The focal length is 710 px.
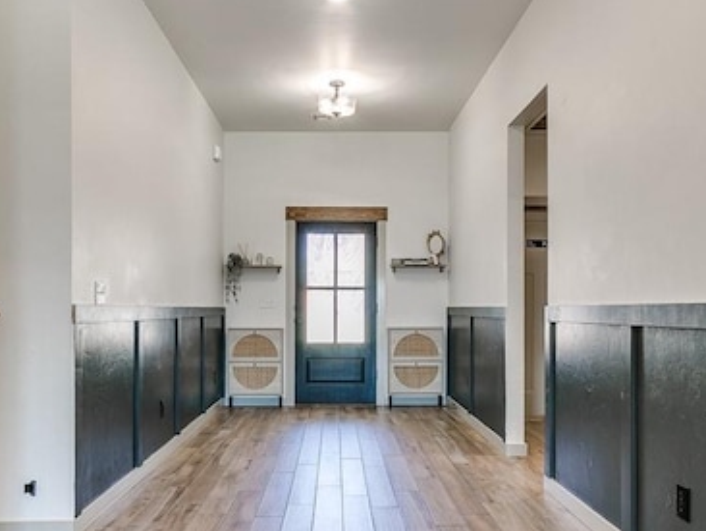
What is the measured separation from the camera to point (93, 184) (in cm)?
338

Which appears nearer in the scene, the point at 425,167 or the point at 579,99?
the point at 579,99

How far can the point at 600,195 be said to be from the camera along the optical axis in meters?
3.17

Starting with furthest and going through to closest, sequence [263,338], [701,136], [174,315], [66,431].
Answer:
[263,338]
[174,315]
[66,431]
[701,136]

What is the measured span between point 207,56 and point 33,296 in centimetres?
279

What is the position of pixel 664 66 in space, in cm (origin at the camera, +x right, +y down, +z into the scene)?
(111, -70, 257)

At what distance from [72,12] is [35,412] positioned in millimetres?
1724

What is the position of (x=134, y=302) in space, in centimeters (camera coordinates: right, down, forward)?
(-123, 21, 402)

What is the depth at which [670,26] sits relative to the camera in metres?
2.54

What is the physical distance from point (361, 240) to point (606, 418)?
4834mm

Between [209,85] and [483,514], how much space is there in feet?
13.6

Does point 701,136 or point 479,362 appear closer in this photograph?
point 701,136

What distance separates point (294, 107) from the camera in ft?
21.6

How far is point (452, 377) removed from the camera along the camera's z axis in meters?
7.20

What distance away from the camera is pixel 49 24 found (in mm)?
3122

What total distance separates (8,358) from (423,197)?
202 inches

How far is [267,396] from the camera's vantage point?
7374 millimetres

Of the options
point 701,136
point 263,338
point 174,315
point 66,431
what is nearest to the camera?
point 701,136

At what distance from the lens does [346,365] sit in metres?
7.58

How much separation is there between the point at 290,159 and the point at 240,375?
2312 millimetres

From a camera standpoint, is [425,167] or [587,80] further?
[425,167]

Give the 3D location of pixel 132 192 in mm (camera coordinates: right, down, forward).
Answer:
(-1235, -404, 4036)

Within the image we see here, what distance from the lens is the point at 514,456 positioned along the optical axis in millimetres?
4794
